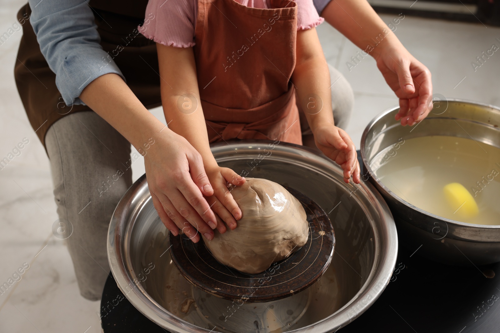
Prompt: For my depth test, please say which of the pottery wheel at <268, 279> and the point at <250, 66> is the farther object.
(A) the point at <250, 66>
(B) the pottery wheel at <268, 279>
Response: (A) the point at <250, 66>

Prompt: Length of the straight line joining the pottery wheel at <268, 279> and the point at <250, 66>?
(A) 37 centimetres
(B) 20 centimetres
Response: (A) 37 centimetres

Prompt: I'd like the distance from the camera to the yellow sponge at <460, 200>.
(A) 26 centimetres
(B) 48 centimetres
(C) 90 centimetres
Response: (C) 90 centimetres

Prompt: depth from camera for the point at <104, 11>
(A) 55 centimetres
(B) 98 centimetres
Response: (B) 98 centimetres

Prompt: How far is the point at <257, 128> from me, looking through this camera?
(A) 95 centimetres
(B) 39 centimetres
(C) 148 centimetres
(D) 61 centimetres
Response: (A) 95 centimetres

